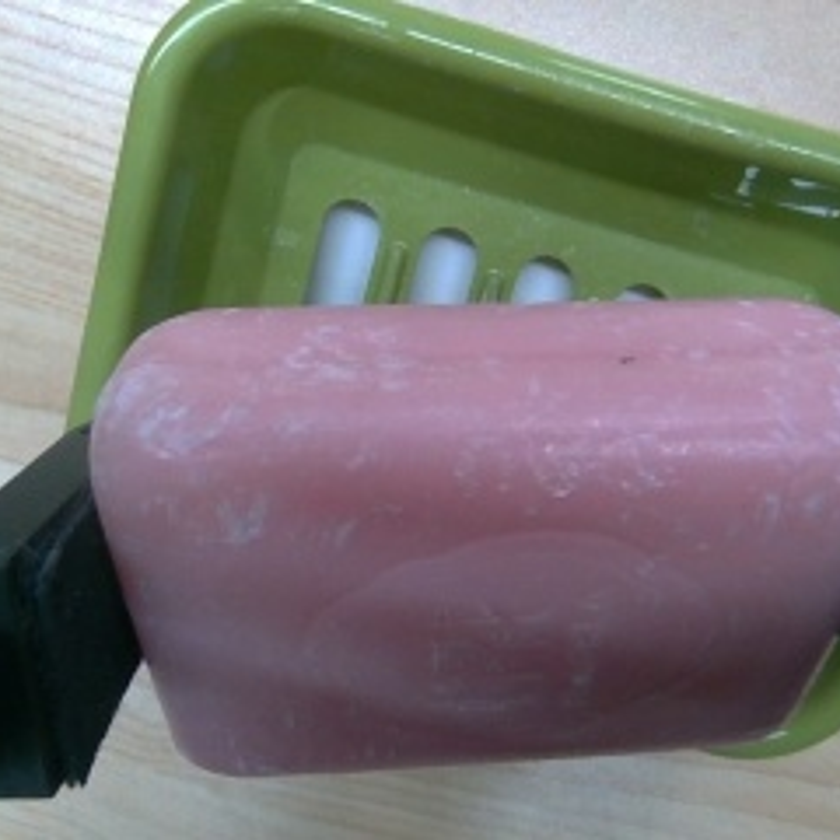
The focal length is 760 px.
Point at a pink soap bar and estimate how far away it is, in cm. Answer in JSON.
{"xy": [498, 530], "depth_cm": 6.3}
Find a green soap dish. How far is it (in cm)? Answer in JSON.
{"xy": [323, 103], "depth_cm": 11.9}
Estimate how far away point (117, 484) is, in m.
0.06
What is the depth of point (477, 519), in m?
0.06
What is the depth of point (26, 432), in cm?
14.6
